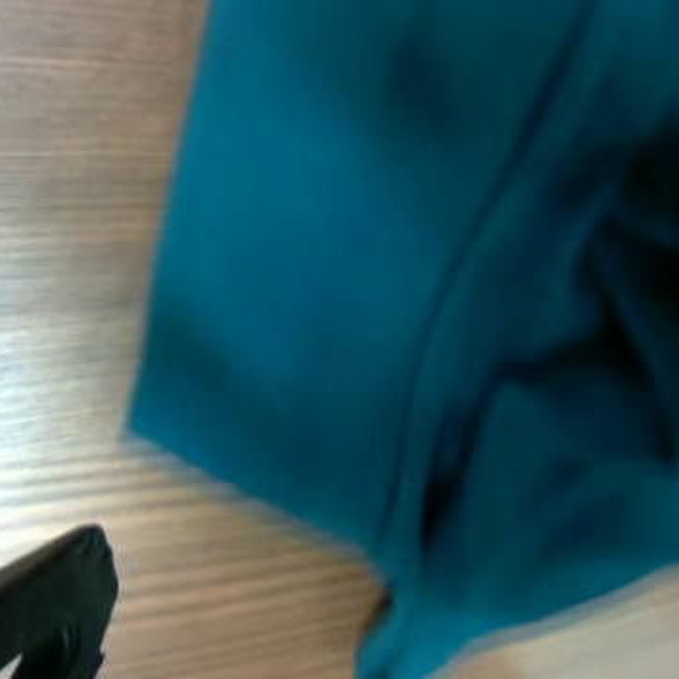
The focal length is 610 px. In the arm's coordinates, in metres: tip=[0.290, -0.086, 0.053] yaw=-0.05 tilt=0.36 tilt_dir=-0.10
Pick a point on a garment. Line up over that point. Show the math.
Garment: pixel (578, 308)
Spot straight below the gripper: (315, 358)
Offset right in the image ≈ 0.074 m
Offset up in the image ≈ 0.005 m
Image right, in the arm's axes = (cos(yaw), sin(yaw)) = (cos(-0.05), sin(-0.05)) = (0.999, -0.050)
Image up, in the arm's axes = (-sin(yaw), cos(yaw)) = (0.050, 0.999)
Move = offset right × image right + offset up × image up = 0.074 × (0.999, -0.050) + 0.005 × (0.050, 0.999) = (0.074, 0.001) m
New position = tip + move = (0.290, -0.086) + (0.074, 0.001) = (0.364, -0.085) m
Length of the move = √(0.074² + 0.001²) = 0.074 m
Lined up to begin with (within 0.02 m)? 0.074 ≥ 0.02, so no
